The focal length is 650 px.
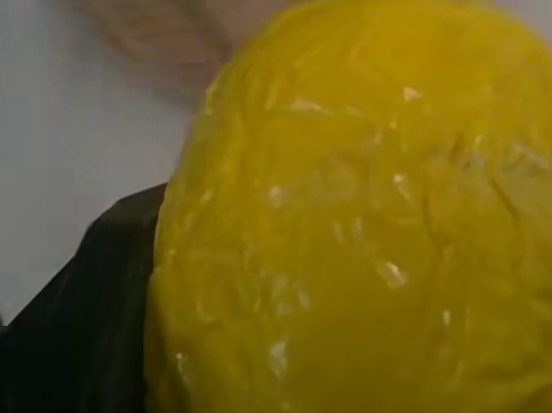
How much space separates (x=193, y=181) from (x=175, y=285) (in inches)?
0.43

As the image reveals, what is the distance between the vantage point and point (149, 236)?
7.1 centimetres

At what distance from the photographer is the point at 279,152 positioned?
0.207 ft

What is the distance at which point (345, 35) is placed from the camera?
6.5 centimetres

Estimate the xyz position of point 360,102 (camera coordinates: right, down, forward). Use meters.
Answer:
(0.008, -0.010, 0.062)

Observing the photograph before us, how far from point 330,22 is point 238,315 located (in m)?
0.031

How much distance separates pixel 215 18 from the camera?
182 mm

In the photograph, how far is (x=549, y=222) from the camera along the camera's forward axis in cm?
6.0

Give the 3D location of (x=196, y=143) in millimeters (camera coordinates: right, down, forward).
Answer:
(-9, -7, 71)

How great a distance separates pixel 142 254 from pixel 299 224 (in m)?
0.018

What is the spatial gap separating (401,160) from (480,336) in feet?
0.056

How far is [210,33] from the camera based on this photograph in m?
0.190

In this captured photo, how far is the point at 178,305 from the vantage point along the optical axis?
63 mm

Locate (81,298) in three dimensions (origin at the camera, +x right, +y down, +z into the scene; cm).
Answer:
(-1.9, 0.9, 6.5)

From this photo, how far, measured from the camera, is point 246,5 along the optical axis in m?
0.174

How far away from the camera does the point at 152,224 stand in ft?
0.238

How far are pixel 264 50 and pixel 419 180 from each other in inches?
0.87
